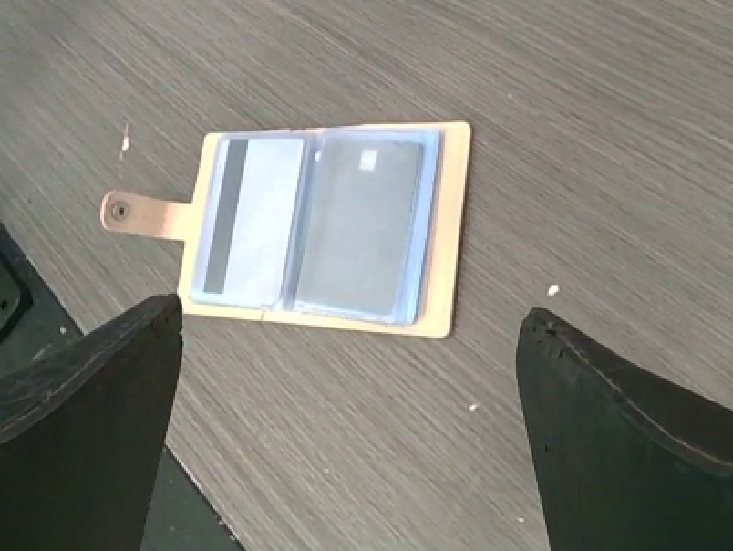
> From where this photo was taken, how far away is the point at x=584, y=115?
About 12.5in.
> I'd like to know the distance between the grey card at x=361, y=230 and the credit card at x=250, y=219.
About 2.6in.
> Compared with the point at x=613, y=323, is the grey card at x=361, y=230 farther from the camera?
Yes.
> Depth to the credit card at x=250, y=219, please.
About 14.8in.
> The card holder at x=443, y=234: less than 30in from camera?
Yes.
